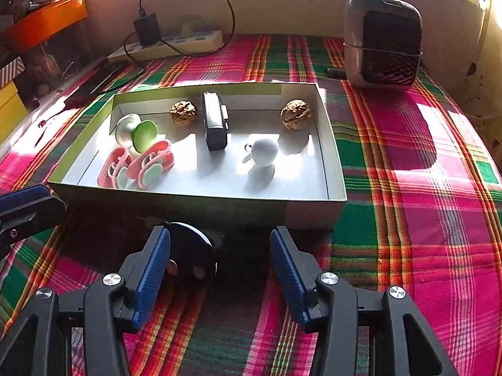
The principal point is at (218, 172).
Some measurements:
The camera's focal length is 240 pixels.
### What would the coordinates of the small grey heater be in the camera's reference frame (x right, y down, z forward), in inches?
(7.8, -6.3, 8.1)

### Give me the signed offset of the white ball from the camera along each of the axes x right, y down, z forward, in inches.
(1.5, -0.6, 7.4)

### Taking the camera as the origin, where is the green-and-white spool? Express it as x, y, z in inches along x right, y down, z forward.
(-3.0, -1.4, 8.5)

